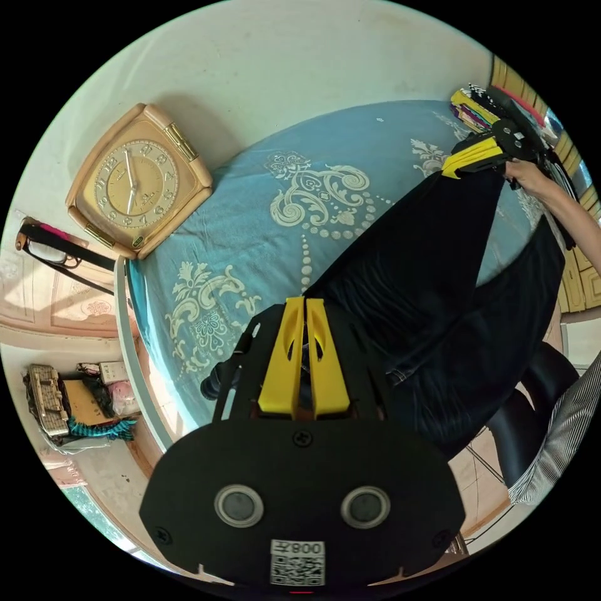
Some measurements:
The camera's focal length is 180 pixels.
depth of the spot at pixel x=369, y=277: 44.3 cm
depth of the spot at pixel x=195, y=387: 50.4 cm
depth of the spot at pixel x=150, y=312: 57.6 cm
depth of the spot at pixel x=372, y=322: 43.0 cm
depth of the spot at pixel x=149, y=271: 61.1 cm
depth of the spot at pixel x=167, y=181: 46.0 cm
